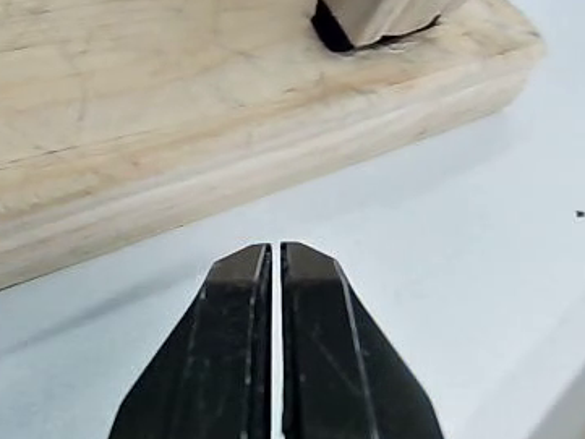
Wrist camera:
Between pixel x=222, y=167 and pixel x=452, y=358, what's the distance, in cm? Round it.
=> 8 cm
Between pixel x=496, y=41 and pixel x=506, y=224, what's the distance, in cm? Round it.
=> 6 cm
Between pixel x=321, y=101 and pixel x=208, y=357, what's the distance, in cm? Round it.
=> 8 cm
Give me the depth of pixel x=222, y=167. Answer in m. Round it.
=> 0.12 m
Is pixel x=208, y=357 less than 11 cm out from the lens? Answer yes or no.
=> Yes
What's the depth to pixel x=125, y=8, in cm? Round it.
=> 14 cm
